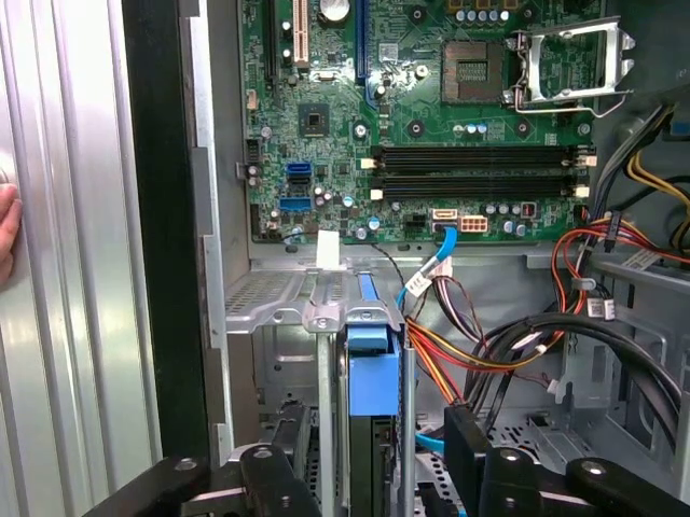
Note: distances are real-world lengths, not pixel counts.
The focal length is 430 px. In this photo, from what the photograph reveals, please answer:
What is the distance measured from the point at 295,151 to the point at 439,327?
167 millimetres

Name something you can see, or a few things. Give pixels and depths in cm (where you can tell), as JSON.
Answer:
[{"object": "motherboard", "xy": [431, 107], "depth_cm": 29.3}, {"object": "open CPU socket", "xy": [565, 64], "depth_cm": 28.6}, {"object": "thin blue cable", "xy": [436, 263]}, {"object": "black case wall", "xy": [163, 215], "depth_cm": 15.2}, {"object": "metal cage", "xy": [276, 306], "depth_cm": 19.3}, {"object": "disk", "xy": [372, 372], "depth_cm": 17.7}]

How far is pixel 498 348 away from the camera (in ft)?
0.910

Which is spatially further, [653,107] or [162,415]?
[653,107]

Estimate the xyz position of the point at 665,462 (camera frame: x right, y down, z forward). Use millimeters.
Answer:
(175, 109, 231)

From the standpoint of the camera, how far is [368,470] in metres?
0.187

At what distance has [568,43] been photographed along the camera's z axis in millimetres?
284

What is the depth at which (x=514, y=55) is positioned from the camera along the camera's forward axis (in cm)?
28.8

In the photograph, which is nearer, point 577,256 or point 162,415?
point 162,415

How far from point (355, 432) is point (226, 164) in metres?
0.167

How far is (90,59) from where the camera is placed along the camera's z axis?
306 mm

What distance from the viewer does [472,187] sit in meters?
0.298

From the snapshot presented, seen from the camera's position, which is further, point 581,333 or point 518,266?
point 518,266

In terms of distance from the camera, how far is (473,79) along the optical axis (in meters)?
0.290

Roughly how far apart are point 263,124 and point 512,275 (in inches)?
8.38

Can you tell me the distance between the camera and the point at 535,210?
0.978 feet

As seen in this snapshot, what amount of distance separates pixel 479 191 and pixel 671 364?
0.151 metres

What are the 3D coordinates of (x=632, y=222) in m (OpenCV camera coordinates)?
(0.212, -0.031, 0.312)
